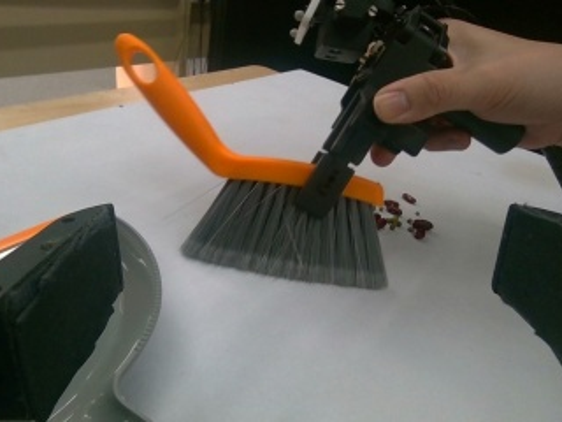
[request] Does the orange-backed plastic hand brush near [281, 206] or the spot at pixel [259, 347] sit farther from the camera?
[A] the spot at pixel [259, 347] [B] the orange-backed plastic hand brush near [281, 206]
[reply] B
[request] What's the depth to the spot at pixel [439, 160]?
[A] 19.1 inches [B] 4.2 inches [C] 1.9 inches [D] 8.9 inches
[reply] A
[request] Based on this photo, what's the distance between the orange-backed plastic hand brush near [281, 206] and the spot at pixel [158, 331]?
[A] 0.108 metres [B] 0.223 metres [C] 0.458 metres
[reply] A
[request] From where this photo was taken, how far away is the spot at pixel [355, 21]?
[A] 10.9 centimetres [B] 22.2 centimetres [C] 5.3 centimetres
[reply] B
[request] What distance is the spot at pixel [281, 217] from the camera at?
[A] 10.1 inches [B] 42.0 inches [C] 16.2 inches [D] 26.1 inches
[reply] A
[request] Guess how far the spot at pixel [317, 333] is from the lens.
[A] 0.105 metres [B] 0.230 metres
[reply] B
